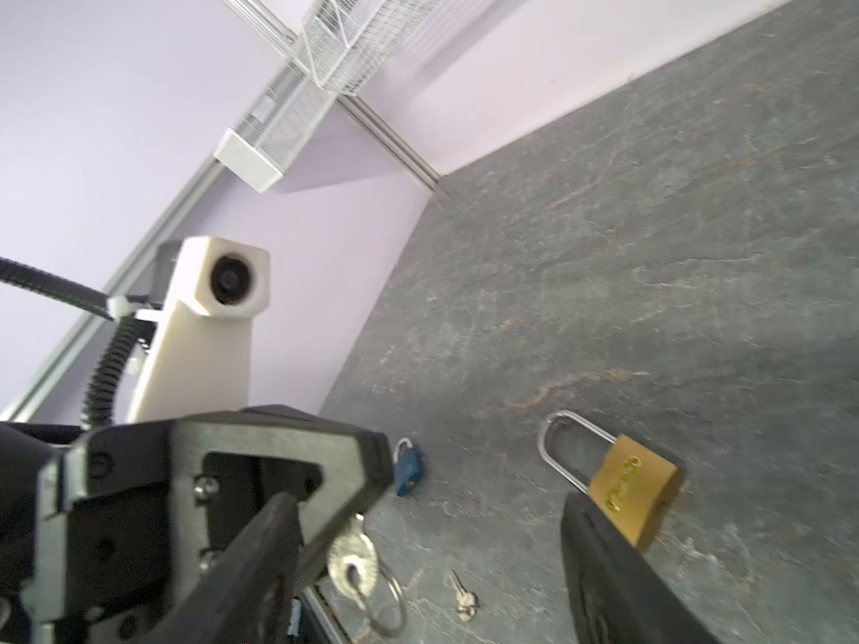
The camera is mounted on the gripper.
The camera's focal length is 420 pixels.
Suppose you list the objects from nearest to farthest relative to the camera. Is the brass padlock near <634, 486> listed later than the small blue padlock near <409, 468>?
no
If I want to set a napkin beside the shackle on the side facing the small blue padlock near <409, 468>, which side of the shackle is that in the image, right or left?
left
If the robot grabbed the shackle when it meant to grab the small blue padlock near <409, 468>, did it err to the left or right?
right
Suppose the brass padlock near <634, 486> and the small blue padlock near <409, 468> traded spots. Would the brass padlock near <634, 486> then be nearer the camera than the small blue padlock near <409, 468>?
no
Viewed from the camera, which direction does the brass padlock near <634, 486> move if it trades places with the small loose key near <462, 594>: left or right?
left
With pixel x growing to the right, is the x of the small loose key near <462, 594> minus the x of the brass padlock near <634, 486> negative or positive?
negative
